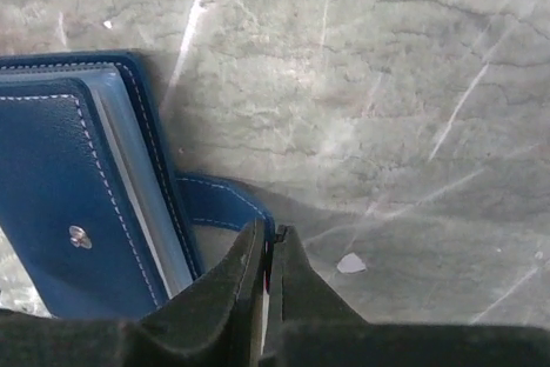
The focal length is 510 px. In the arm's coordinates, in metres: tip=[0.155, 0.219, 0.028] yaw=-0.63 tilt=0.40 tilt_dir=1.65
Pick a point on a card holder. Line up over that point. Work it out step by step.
Card holder: pixel (27, 120)
Spot straight below the gripper: (290, 195)
Gap right in the image ≈ -0.069 m
Gap up in the image ≈ 0.032 m
Image right, in the arm's axes = (cos(yaw), sin(yaw)) = (cos(-0.63), sin(-0.63)) = (0.808, -0.589)
Image up, in the arm's axes = (-sin(yaw), cos(yaw)) = (0.589, 0.808)
Move = gap right × image right + gap up × image up = -0.069 × (0.808, -0.589) + 0.032 × (0.589, 0.808) = (-0.037, 0.066) m
New position = tip + move = (0.155, 0.219) + (-0.037, 0.066) = (0.118, 0.285) m
Distance to move = √((-0.037)² + 0.066²) = 0.076 m
Already lined up (within 0.02 m)? 0.076 ≥ 0.02, so no
